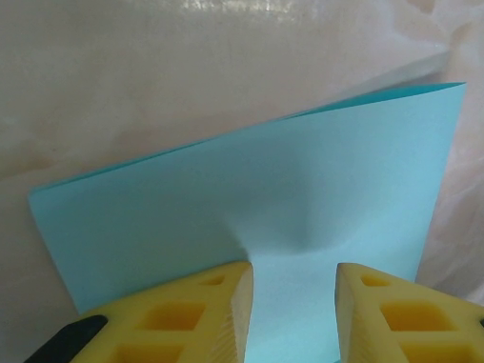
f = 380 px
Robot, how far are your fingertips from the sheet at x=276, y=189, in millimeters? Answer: approx. 26 mm
